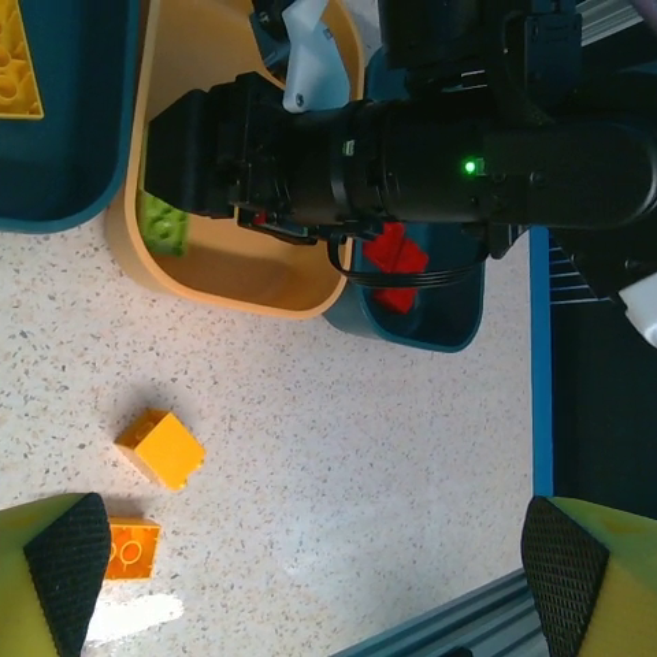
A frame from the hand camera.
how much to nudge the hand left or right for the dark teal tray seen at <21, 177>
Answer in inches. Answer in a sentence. Seen from the wrist camera, the dark teal tray seen at <21, 177> is offset from the fingertips by 6.6 inches left.
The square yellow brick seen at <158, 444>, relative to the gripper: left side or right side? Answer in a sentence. Horizontally, the square yellow brick seen at <158, 444> is offset from the gripper to the left.
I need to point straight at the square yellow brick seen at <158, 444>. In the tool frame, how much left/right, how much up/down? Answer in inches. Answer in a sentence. The sideways and vertical offset from the gripper's axis to the square yellow brick seen at <158, 444> is 3.7 inches left and 5.2 inches down.
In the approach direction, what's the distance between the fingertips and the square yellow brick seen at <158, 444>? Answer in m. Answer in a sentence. Ignoring sideways offset, the square yellow brick seen at <158, 444> is ahead of the fingertips along the gripper's axis by 0.182 meters.
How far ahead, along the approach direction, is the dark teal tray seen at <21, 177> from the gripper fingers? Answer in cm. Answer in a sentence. The fingertips would draw even with the dark teal tray seen at <21, 177> after a forward move of 23.6 centimeters.
